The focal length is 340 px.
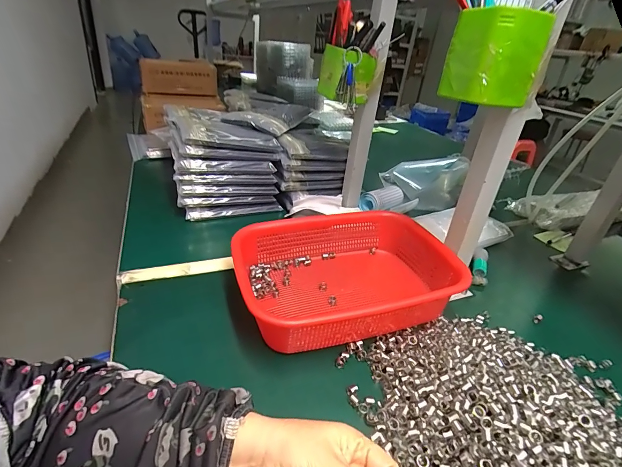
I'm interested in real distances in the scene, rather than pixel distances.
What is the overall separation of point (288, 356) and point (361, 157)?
0.438m

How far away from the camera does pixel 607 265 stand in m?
0.651

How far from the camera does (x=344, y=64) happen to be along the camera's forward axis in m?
0.545

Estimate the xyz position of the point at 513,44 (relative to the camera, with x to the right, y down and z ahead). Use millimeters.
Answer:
(182, -170, 301)

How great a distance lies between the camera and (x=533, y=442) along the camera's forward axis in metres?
0.290

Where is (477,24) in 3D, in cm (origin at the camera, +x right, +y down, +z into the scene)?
(15.8, -19.8, 31.7)

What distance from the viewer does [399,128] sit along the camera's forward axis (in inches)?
61.99

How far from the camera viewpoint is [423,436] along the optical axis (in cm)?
31.1

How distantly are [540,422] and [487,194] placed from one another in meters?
0.249

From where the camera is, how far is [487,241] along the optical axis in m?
0.649

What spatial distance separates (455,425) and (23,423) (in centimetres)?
33.9

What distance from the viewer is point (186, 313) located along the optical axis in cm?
45.8

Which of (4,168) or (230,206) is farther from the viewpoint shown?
(4,168)

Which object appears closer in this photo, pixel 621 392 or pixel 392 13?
pixel 621 392

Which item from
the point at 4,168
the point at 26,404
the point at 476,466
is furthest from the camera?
the point at 4,168

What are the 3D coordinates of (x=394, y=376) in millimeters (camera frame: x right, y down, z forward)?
(90, 154, 371)

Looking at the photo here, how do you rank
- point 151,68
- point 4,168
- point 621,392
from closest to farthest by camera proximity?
point 621,392
point 151,68
point 4,168

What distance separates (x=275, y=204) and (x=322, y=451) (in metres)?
0.524

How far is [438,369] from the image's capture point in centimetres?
36.1

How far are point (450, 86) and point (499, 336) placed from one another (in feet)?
1.035

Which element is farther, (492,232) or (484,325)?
(492,232)

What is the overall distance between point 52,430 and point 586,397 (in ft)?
1.664

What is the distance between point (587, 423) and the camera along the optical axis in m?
0.315
